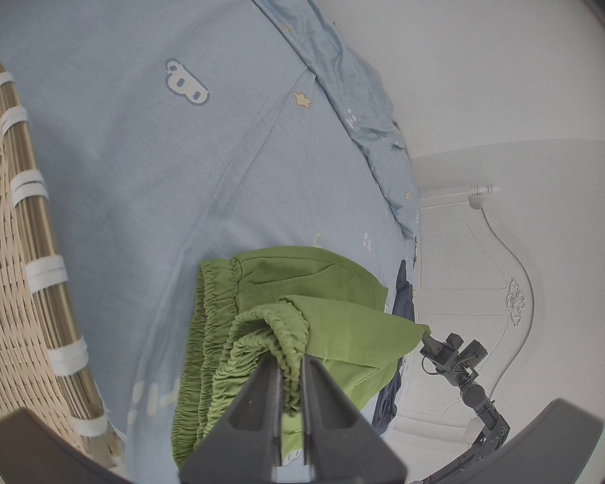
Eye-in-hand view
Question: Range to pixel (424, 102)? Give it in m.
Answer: ~1.061 m

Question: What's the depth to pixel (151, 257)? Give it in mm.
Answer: ~104 mm

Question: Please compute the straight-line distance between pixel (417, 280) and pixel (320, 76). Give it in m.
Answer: ~1.052 m

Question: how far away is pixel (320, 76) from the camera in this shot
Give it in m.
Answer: ~0.322 m

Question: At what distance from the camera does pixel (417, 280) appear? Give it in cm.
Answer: ~98.9 cm

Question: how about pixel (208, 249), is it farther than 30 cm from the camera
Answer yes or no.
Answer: No

